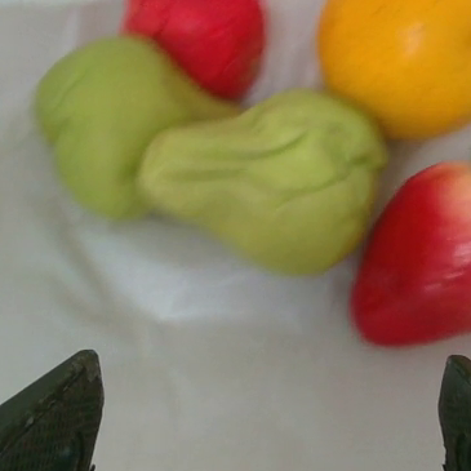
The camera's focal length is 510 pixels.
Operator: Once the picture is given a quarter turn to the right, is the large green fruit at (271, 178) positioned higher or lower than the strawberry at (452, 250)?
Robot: Higher
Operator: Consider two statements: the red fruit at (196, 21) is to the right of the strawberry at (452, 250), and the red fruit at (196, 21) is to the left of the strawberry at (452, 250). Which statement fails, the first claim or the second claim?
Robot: The first claim
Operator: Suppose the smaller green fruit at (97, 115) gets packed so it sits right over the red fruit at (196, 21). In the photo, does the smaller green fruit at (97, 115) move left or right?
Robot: Right
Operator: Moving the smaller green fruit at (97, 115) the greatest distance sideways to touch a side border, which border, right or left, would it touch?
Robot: Right
